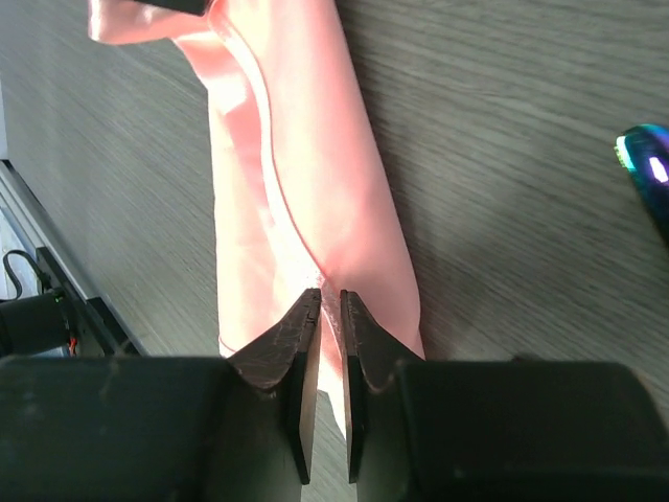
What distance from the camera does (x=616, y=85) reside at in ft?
0.347

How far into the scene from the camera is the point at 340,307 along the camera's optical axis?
0.149 metres

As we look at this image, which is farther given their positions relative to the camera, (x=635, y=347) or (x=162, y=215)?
(x=162, y=215)

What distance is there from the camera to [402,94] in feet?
0.481

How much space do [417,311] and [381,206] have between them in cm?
4.2

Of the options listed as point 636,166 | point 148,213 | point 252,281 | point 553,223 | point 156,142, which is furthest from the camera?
point 148,213

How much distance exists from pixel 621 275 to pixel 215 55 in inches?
6.91

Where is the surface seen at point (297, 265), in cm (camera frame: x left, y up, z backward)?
(1.6, -0.6, -16.8)

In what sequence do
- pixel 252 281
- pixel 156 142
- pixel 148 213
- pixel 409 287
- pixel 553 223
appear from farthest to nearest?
pixel 148 213, pixel 156 142, pixel 252 281, pixel 409 287, pixel 553 223

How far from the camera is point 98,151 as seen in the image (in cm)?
33.7

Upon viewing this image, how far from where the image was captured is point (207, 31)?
17.4 centimetres

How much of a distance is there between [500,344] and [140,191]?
0.878 feet

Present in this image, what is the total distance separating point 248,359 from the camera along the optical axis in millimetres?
83

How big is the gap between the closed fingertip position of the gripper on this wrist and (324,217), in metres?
0.031

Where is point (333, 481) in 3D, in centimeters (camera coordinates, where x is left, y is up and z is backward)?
(0.1, -12.2, -21.5)

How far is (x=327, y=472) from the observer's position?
217 millimetres

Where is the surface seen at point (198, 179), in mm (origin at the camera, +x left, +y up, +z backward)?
(83, 43, -246)

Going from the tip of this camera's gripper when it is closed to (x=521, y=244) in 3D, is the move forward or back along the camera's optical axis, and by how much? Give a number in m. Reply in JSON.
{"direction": "back", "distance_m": 0.020}

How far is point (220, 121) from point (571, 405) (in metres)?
0.192

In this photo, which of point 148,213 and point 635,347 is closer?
point 635,347

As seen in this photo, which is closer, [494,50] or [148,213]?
[494,50]

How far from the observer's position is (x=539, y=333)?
131 mm

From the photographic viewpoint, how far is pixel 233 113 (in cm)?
18.5

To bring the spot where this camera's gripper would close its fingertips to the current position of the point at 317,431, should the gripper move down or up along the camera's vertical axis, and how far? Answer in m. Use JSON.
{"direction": "down", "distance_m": 0.078}

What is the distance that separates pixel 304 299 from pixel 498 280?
6.5 cm

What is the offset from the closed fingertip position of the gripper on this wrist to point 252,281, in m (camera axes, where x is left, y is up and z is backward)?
(0.038, 0.003, -0.048)
